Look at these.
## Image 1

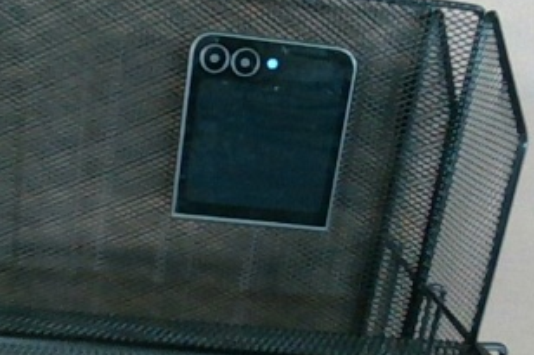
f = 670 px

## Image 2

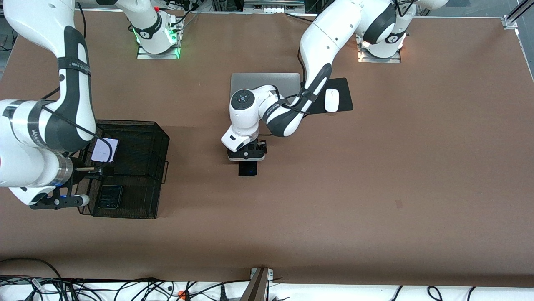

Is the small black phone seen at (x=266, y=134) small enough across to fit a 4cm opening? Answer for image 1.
no
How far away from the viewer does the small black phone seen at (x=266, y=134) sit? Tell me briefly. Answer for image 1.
That's 29cm.
